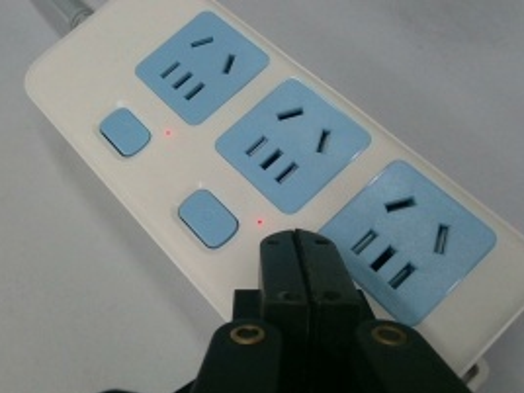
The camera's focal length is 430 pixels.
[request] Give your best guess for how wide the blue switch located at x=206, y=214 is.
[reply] Looks like 11 millimetres.
